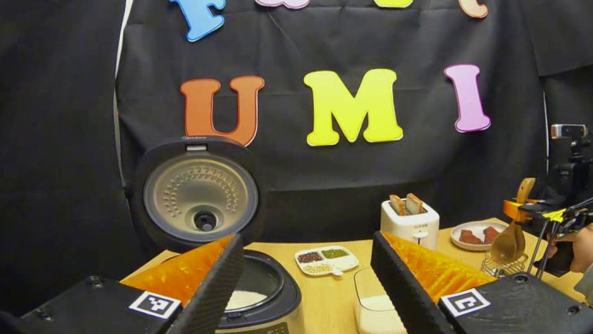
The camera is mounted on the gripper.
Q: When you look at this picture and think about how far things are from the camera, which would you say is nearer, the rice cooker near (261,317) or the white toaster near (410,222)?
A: rice cooker
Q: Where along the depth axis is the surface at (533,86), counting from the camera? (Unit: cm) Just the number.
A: 71.5
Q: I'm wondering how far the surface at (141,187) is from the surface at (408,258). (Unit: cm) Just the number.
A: 41.6
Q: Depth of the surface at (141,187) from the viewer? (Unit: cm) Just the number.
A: 39.8
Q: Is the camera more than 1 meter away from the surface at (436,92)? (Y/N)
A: N
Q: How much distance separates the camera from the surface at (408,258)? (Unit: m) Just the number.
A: 0.117
